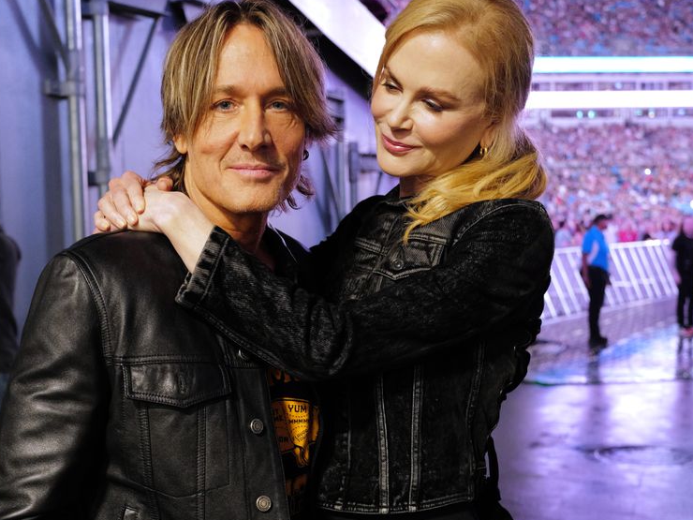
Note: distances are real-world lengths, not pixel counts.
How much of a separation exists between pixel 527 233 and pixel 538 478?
4900mm

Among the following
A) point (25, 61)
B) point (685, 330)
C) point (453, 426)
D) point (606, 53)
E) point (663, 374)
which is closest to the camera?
point (453, 426)

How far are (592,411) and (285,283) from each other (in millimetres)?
7259

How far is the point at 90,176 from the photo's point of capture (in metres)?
5.55

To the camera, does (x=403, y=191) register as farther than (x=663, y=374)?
No

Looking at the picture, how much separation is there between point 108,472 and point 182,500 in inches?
4.6

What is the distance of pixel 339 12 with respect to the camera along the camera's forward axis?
9643 mm

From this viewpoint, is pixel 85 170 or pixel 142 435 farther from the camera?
pixel 85 170

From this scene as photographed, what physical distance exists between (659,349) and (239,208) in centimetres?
1169

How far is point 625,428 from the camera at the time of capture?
24.2 ft

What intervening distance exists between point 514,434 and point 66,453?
6451 millimetres

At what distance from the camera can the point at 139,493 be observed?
129 centimetres

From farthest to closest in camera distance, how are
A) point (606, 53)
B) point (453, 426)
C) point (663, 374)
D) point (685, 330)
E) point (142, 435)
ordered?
1. point (606, 53)
2. point (685, 330)
3. point (663, 374)
4. point (453, 426)
5. point (142, 435)

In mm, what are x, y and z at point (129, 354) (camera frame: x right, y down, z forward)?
(-301, 131, 1266)

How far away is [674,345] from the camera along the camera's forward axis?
495 inches

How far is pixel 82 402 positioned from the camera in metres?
1.24

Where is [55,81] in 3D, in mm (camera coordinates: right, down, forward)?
(-1707, -1050, 5378)

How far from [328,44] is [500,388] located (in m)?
8.53

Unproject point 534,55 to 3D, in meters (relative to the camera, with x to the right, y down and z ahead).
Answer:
(0.32, -0.35, 1.60)

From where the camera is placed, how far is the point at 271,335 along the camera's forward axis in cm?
129

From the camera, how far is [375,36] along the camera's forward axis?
434 inches

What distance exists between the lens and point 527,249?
1469 mm

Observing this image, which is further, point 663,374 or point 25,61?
point 663,374
